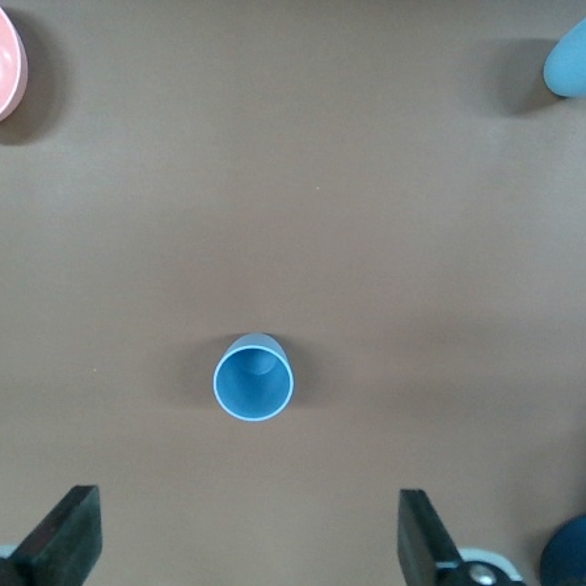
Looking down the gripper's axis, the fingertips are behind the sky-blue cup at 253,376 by 16.9 inches.
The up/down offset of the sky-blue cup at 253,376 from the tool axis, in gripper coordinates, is 2.4 inches down.
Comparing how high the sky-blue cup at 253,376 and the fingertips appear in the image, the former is higher.
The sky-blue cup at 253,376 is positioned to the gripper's left.
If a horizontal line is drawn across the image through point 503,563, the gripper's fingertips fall above it.
